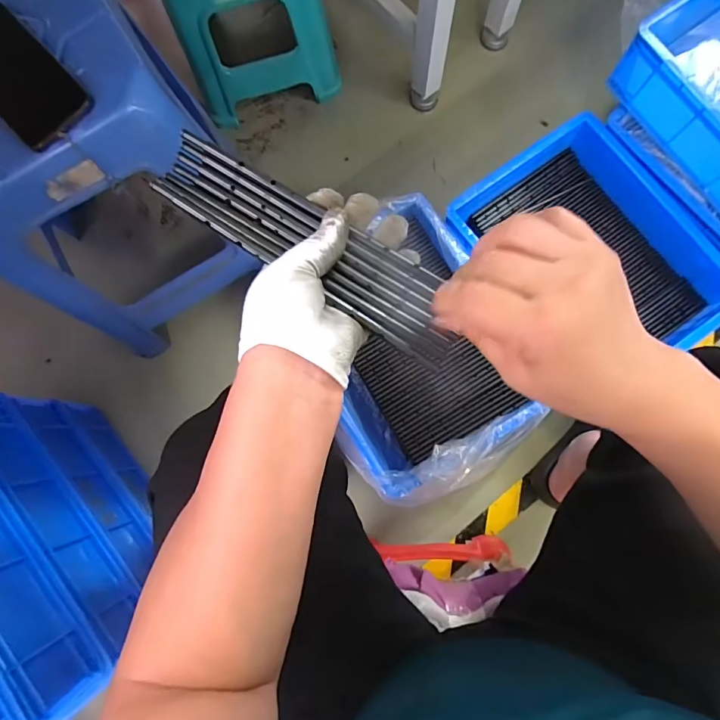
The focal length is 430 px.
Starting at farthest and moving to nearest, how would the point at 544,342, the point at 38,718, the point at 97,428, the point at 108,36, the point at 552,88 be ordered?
the point at 552,88 → the point at 97,428 → the point at 108,36 → the point at 38,718 → the point at 544,342

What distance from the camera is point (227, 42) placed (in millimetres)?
888

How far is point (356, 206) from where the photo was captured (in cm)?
29.6

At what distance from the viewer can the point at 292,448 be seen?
0.245 metres

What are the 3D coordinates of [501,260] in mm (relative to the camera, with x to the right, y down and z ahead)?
(75, -53, 229)

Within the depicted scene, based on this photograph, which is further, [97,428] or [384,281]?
[97,428]

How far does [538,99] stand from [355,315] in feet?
2.727

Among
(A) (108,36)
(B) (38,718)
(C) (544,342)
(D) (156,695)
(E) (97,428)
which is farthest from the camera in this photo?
(E) (97,428)

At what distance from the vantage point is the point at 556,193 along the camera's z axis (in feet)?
2.626

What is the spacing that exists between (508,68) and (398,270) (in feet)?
2.715

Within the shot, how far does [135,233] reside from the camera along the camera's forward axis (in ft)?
2.833

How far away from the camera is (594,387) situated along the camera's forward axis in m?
0.220

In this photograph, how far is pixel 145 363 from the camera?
837 millimetres

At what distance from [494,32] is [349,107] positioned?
0.316 meters

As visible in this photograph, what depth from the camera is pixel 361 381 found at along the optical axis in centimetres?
77.3

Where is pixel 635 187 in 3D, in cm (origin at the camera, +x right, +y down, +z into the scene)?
(47.8, -29.8, 75.0)

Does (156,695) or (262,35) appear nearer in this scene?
(156,695)

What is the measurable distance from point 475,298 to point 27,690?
501 mm

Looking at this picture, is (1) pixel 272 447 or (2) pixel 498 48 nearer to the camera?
(1) pixel 272 447

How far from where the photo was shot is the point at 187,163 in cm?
29.0

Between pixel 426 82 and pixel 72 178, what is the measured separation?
0.639 metres

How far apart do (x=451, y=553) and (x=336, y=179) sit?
2.353 ft

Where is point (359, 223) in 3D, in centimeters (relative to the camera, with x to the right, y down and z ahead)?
(0.0, -9.3, 29.6)
